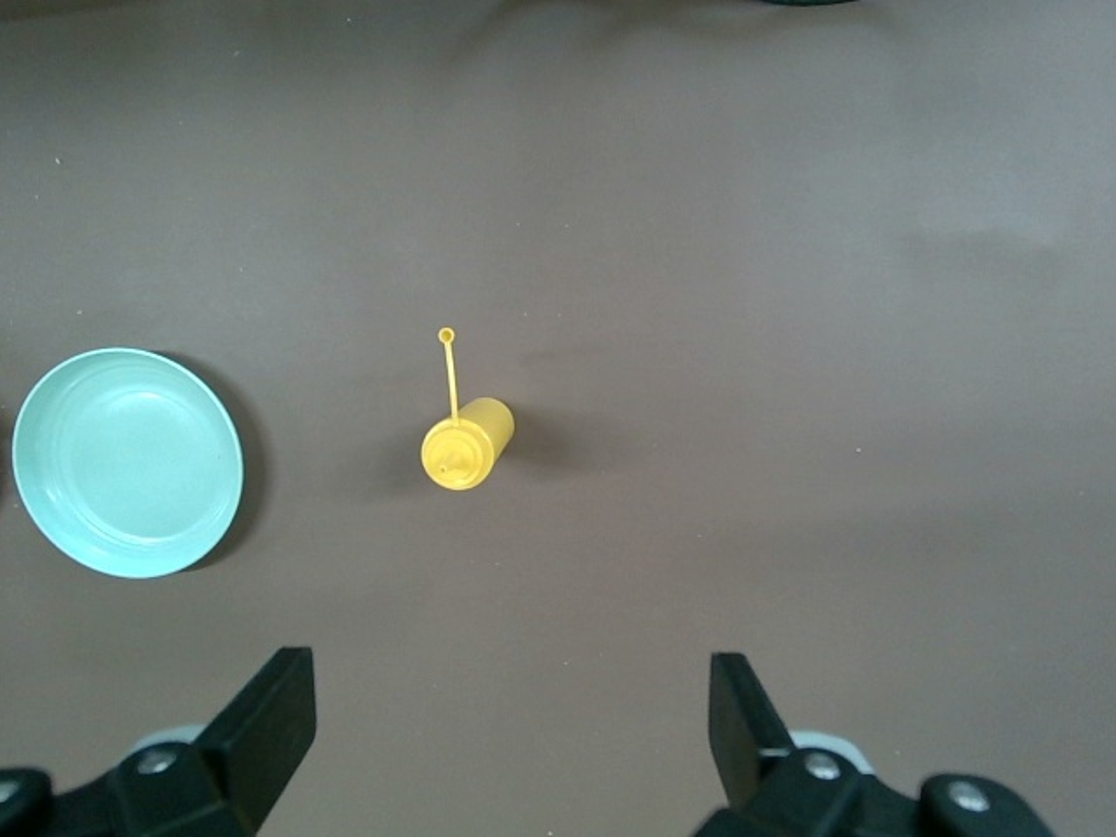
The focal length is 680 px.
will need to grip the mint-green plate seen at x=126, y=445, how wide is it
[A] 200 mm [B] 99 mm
A
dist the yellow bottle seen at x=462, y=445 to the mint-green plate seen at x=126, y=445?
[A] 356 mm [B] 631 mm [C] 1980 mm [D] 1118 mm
A
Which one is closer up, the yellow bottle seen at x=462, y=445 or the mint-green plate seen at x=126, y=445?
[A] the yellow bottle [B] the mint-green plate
A
